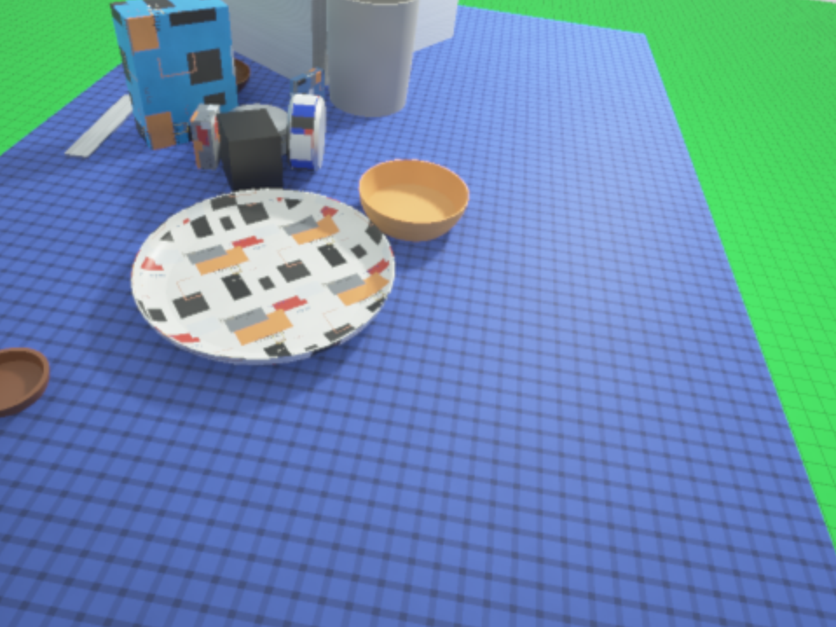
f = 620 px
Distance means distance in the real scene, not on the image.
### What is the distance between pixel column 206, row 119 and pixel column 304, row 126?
0.11 m

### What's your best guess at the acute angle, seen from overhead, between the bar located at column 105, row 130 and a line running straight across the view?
85 degrees

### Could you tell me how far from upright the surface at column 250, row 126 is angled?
90 degrees

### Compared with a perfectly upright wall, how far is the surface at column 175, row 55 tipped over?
0 degrees

